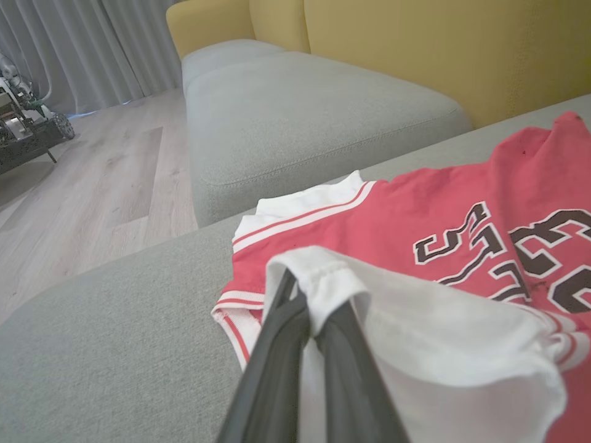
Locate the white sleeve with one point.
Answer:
(438,344)

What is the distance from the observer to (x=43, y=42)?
257.7 cm

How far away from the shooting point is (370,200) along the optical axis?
11.34 inches

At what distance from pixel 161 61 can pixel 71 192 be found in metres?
2.069

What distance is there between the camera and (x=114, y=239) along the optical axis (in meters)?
1.080

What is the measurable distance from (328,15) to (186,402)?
1260 millimetres

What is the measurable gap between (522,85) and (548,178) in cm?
40.1

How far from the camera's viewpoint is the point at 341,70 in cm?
84.7

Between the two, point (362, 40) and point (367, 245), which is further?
point (362, 40)

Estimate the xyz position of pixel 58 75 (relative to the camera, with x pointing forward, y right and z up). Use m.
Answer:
(2.749, -2.210, 1.355)

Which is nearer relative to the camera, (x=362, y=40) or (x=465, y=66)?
(x=465, y=66)

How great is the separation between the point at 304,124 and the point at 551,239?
0.448 metres

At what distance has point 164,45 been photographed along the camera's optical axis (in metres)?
2.890

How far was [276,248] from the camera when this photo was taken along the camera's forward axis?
267mm

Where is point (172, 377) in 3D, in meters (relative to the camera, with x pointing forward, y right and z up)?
(0.205, -0.082, -0.104)

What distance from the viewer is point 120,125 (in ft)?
7.547

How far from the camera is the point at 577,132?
0.938ft

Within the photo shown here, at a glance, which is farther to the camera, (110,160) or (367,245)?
(110,160)
